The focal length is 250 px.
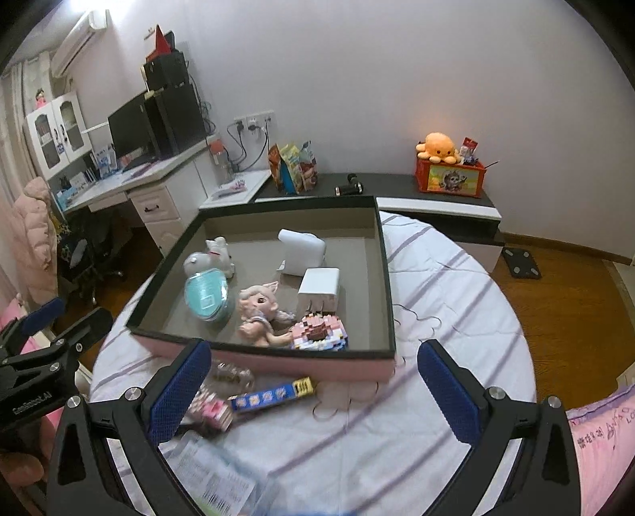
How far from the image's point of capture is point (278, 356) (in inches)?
7.20

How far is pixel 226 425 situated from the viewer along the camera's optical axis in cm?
17.0

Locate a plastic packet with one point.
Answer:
[212,478]

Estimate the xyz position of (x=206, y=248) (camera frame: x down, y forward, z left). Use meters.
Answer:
(-0.018, 0.387, 0.186)

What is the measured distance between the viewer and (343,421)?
6.99 inches

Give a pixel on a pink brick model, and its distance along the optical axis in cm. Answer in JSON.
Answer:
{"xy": [319, 332], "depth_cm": 22.0}

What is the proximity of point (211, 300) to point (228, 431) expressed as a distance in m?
0.141

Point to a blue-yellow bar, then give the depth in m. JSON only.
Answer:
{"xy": [272, 394], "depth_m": 0.189}

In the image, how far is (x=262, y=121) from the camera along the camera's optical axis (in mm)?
1192

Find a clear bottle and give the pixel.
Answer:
(232, 376)

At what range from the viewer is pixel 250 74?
1.007 meters

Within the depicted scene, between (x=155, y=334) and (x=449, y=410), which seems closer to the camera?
(x=449, y=410)

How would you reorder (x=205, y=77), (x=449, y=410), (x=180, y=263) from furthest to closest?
1. (x=205, y=77)
2. (x=180, y=263)
3. (x=449, y=410)

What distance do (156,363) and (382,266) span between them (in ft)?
0.935

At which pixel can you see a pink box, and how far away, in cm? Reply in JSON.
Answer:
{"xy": [276, 360], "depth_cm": 18.7}

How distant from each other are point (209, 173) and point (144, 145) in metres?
0.568

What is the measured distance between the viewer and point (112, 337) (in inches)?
10.28

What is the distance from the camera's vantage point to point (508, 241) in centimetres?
130.6

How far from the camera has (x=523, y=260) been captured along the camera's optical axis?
117.0 centimetres

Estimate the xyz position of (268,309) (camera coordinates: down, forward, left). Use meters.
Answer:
(0.051, 0.237, 0.048)

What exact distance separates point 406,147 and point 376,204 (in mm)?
1047

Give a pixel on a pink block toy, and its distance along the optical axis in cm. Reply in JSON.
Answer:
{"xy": [210, 410], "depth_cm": 16.6}

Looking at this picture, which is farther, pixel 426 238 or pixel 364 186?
pixel 364 186
